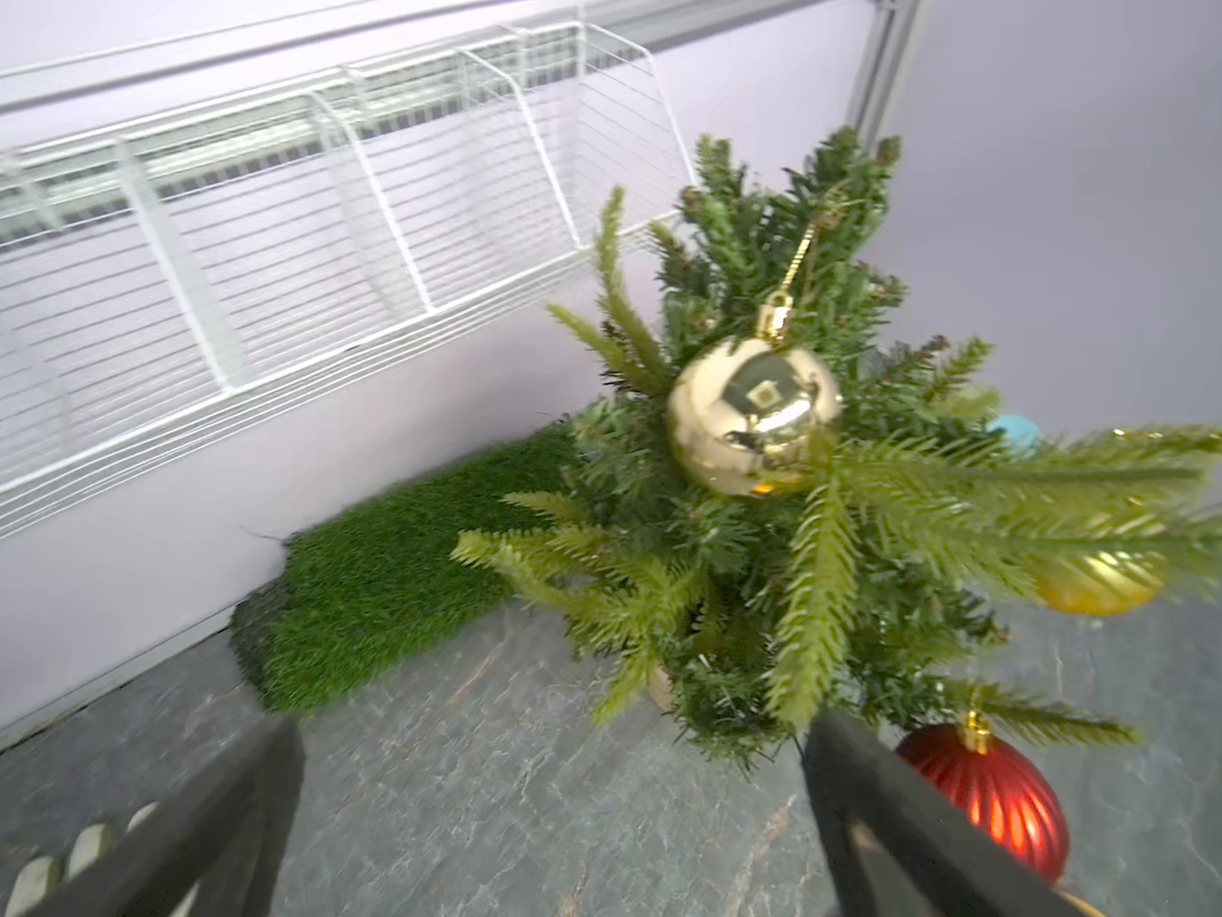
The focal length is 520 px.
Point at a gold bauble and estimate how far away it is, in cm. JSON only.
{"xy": [757, 393], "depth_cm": 17.1}
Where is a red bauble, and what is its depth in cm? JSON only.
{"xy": [990, 781], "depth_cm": 19.3}
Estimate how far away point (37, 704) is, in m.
0.500
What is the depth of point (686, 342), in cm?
20.1
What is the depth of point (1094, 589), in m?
0.220
